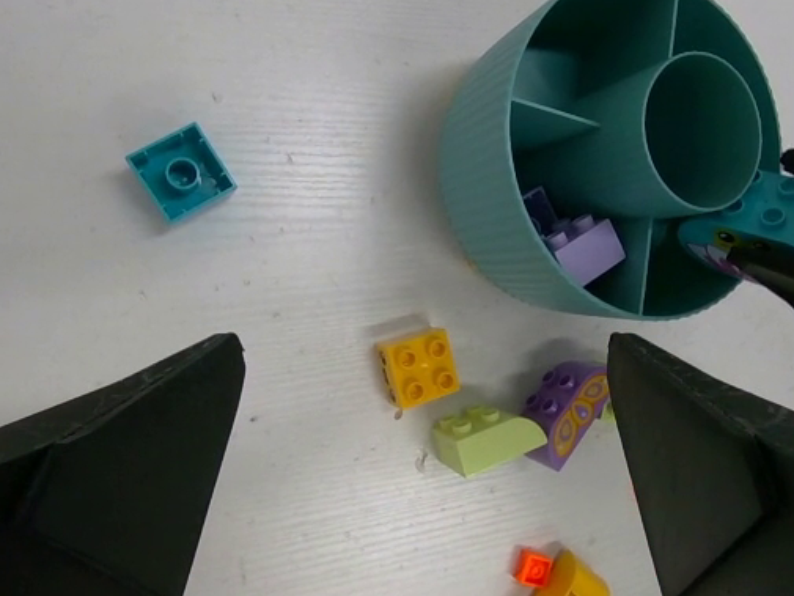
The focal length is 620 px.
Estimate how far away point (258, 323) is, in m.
0.284
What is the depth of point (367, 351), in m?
0.304
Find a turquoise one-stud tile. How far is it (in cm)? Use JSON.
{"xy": [180, 173], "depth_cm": 26.1}
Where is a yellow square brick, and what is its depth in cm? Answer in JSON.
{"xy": [420, 370], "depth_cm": 29.5}
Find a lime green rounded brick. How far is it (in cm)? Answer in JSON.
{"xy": [478, 441], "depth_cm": 29.4}
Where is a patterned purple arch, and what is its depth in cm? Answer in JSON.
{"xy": [569, 411], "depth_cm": 31.4}
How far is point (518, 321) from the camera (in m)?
0.338
